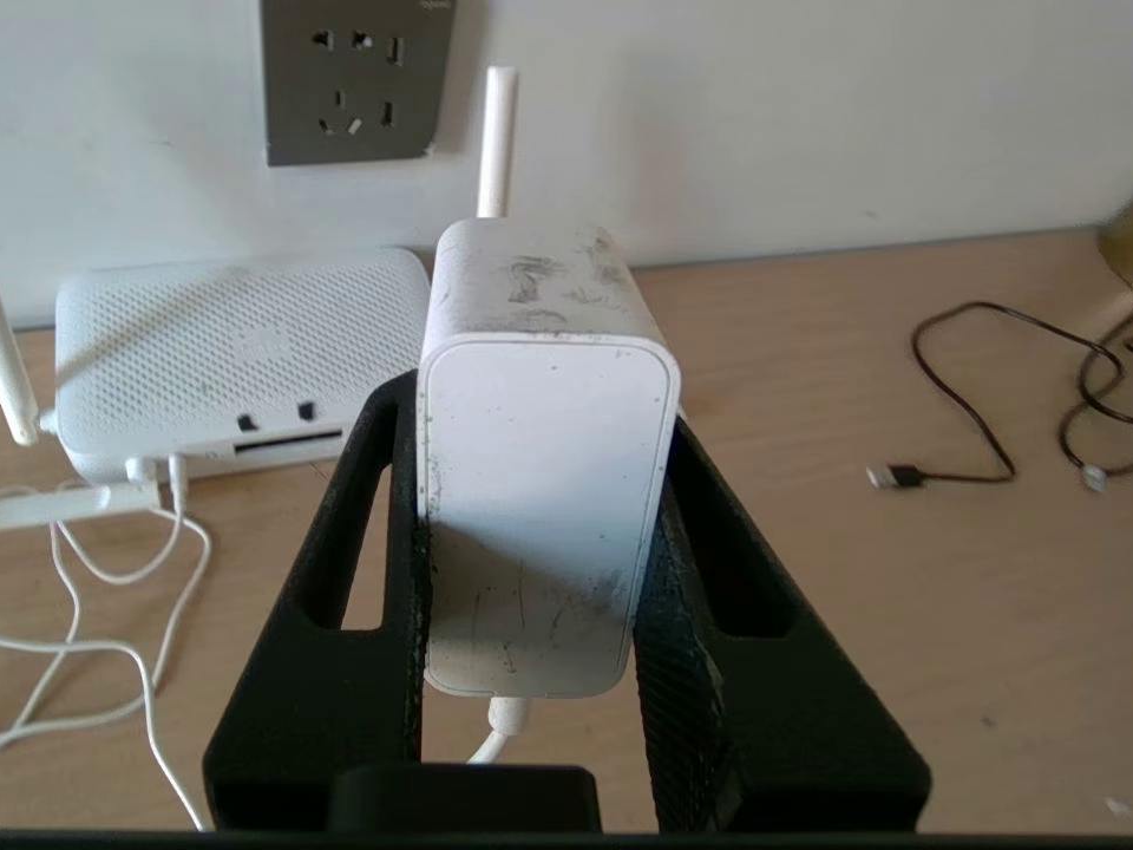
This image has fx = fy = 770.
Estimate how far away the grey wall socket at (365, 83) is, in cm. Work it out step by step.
Real size ≈ 8.8 cm
Edges: (262, 83), (444, 83)
Size in the image = 444 - 262 = 182 px
Distance = focal length · real size / size in the image = 770 · 8.8 / 182 = 37.2 cm
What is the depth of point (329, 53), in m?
0.352
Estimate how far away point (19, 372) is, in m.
0.371
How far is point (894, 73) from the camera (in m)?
0.466
